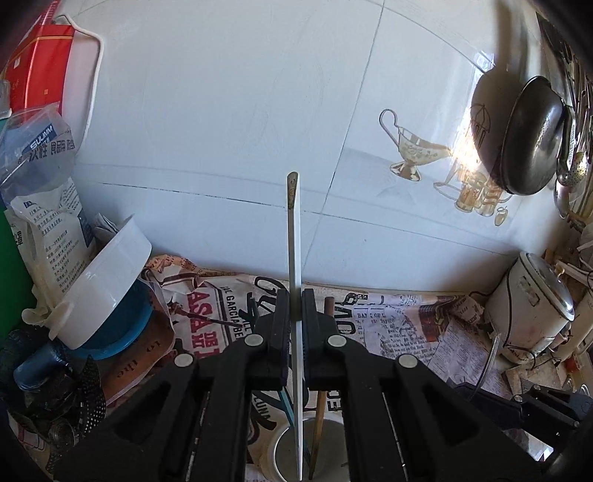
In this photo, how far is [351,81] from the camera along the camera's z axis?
0.203 metres

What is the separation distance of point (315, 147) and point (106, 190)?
303mm

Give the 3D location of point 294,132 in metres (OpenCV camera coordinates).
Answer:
(-0.003, -0.119, 0.237)

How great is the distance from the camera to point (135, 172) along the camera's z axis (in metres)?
0.238

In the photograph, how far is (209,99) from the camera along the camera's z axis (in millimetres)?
204

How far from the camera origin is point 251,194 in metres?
0.277

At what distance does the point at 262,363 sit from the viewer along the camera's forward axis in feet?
0.233

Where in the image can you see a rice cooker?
(530,308)

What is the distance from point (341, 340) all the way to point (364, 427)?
0.038 m

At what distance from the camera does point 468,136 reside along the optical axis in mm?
238

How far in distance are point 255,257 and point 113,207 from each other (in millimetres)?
239

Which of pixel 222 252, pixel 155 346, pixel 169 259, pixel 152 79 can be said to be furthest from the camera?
pixel 222 252

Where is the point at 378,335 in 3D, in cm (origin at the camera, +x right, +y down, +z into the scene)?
(14.4, 17.0, 35.9)

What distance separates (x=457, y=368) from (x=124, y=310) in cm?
56.0

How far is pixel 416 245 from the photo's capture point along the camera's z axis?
346 millimetres

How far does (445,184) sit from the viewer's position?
0.932 ft

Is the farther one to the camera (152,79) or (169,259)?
(169,259)

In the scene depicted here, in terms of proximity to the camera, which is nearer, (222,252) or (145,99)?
(145,99)
